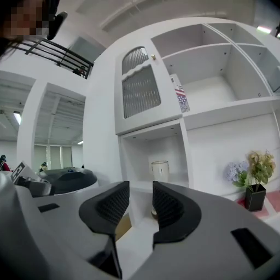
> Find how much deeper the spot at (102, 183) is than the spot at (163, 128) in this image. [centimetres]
Approx. 56.0 cm
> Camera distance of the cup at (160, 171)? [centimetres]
Approx. 33.4 cm
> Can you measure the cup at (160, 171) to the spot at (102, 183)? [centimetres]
Approx. 85.6 cm
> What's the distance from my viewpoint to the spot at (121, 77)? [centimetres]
Approx. 41.6 cm
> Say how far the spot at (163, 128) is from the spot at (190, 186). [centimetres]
Approx. 22.8 cm
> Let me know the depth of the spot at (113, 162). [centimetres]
Approx. 76.9 cm
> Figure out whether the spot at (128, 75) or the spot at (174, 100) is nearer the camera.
The spot at (174, 100)
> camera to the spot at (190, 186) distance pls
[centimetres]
Approx. 22.2 cm
